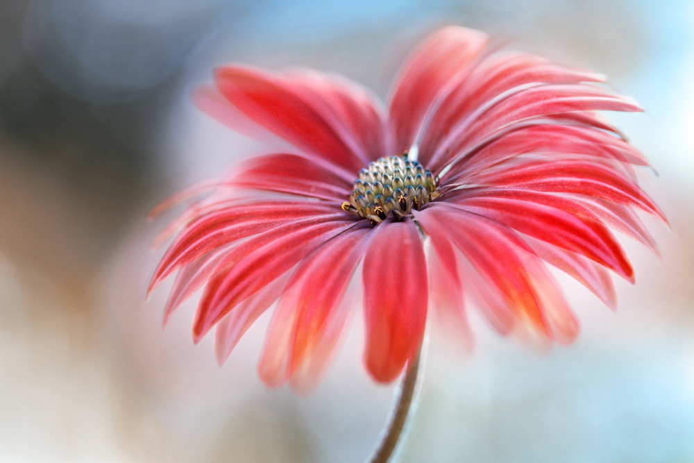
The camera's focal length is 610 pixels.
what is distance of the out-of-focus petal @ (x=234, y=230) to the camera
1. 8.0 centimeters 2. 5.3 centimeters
1
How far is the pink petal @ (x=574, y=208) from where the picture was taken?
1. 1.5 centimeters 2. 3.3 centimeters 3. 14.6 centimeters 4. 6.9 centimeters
4
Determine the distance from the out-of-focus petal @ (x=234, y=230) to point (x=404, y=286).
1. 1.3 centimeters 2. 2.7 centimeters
2
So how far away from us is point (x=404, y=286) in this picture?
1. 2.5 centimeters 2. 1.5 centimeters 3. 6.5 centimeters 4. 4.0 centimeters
3
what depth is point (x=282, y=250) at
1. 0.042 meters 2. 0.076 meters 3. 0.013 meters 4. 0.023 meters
2
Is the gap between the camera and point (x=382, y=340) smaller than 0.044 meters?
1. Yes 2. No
2
